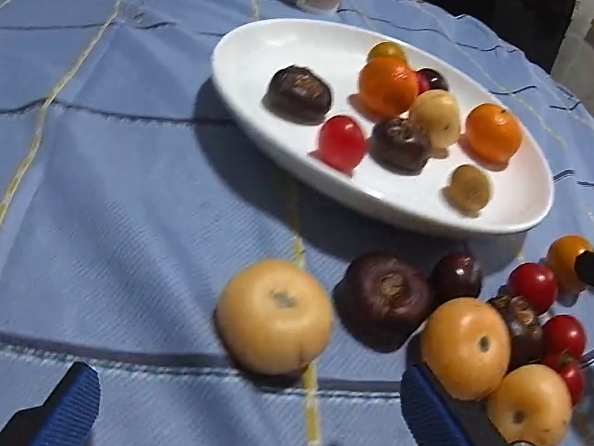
Scrolling through this picture from its lower end, which of the small brown-yellow fruit at column 275, row 313 or the orange at column 387, row 83 do you come across first? -> the small brown-yellow fruit
In a list sorted by decreasing x-coordinate, would an object exactly at the image centre come after or before the orange at column 387, row 83? -> after
If this photo were rotated 180 degrees, which would then sit nearer the bottom edge, the small brown-yellow fruit at column 275, row 313 or the orange at column 387, row 83? -> the orange
Which way, left or right in the camera's view, would the small brown-yellow fruit at column 275, row 313 move if kicked on the side turned away from the orange at column 387, row 83? -> right
Is it true that the small brown-yellow fruit at column 275, row 313 is closer to the camera than the orange at column 387, row 83? -> yes
